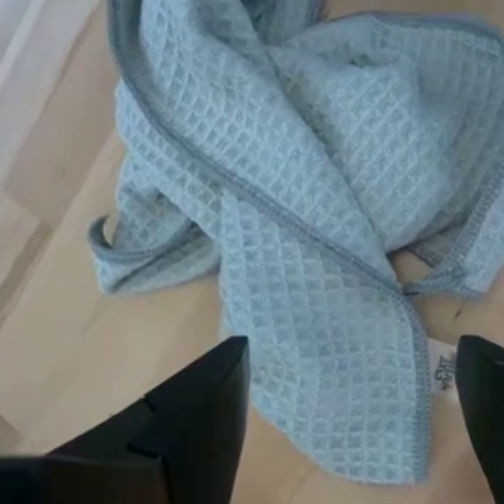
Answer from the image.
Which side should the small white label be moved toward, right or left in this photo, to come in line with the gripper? left
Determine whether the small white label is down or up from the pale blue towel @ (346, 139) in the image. down
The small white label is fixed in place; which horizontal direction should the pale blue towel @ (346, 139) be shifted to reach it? right
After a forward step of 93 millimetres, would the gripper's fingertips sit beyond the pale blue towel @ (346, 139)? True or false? false
